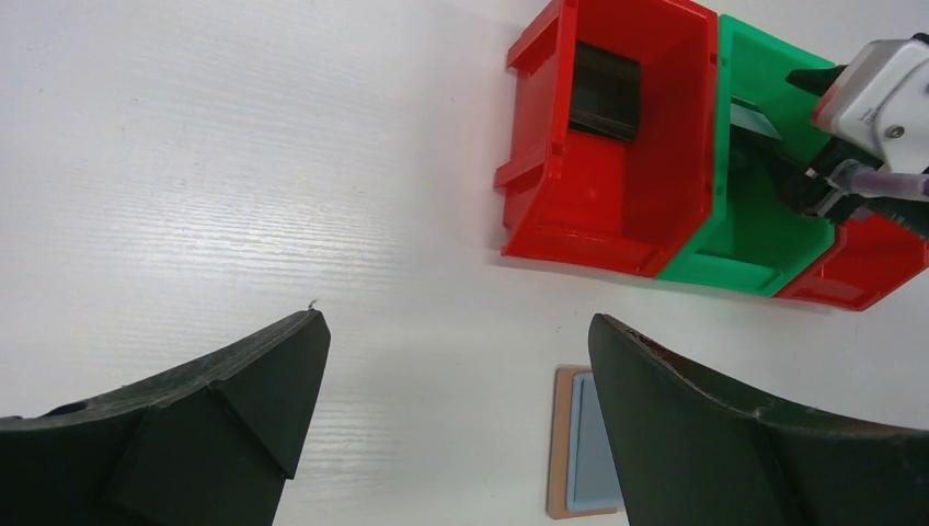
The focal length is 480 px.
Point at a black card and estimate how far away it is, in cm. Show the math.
Pixel: (603, 90)
Edges: (603, 134), (610, 53)
Size in the image = √((610 - 603)² + (134 - 53)²) = 81 px
Actual size ≈ 6.2 cm
Distance from the camera = focal length · actual size / size in the image = 480 · 6.2 / 81 = 36.7 cm
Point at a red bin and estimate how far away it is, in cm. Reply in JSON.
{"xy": [612, 185], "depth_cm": 36.6}
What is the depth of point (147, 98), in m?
0.256
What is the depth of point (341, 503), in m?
0.281
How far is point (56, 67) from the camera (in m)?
0.242
